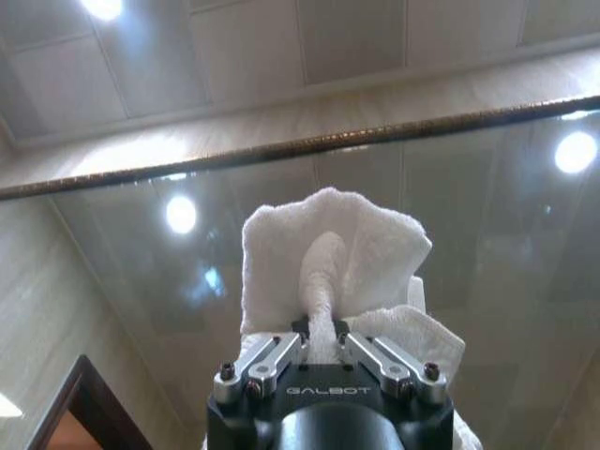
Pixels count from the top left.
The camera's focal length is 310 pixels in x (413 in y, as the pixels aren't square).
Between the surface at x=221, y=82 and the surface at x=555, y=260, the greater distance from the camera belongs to the surface at x=555, y=260.
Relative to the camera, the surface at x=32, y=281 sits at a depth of 102.0 centimeters.
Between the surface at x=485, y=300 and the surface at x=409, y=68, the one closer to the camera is the surface at x=409, y=68.
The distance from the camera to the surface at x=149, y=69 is 88.8 centimeters.
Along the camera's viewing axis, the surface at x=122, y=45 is 86.3 centimeters out.
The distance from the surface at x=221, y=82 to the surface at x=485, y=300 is 111.9 centimeters.
